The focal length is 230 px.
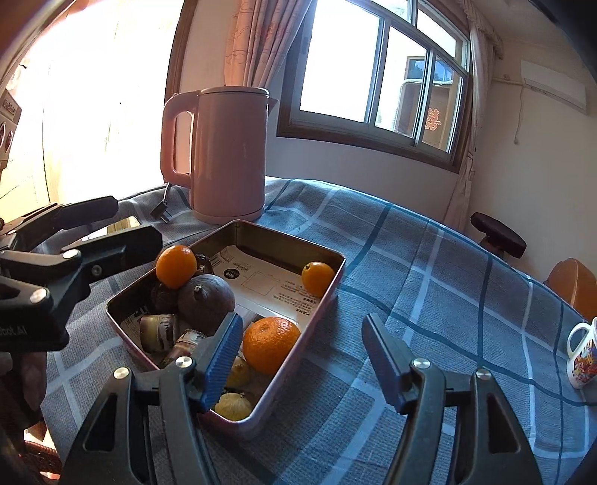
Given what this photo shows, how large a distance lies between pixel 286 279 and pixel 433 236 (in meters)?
0.25

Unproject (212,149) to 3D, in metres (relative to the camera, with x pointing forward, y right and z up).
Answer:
(0.315, -0.140, 0.169)

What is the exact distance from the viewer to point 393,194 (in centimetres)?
157.2

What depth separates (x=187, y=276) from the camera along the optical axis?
18.2 cm

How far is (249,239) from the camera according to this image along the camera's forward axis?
0.30m

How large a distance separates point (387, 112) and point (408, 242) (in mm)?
1426

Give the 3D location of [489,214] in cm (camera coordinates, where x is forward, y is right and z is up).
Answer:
(174.0, 194.1, 43.8)

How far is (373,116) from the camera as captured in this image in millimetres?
1214

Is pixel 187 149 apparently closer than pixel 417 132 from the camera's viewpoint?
Yes

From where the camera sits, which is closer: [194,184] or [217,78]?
[194,184]

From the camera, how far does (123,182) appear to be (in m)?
0.82

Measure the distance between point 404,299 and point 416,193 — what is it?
5.674ft

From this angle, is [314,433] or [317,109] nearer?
[314,433]

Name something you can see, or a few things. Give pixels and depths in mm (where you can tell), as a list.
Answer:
- pink kettle (224,157): 324 mm
- orange (175,266): 175 mm
- printed mug (582,354)
- pink metal tin (315,317): 175 mm
- small kumquat (317,278): 232 mm
- mandarin (271,343): 152 mm

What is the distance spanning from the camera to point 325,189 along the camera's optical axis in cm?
42.2

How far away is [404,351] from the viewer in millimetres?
82

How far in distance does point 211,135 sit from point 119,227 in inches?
8.50

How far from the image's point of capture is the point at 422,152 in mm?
1498
